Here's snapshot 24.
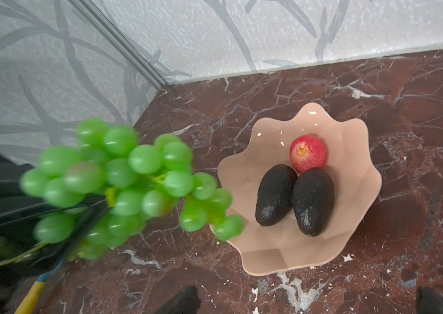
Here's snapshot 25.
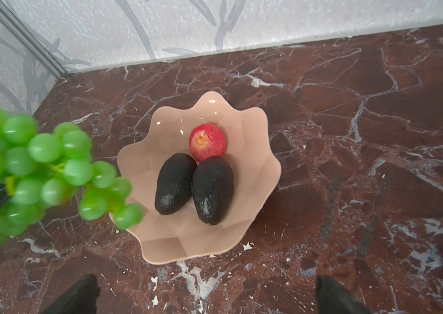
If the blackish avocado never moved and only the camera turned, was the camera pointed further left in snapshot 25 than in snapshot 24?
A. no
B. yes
A.
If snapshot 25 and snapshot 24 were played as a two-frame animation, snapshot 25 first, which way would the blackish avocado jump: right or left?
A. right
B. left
A.
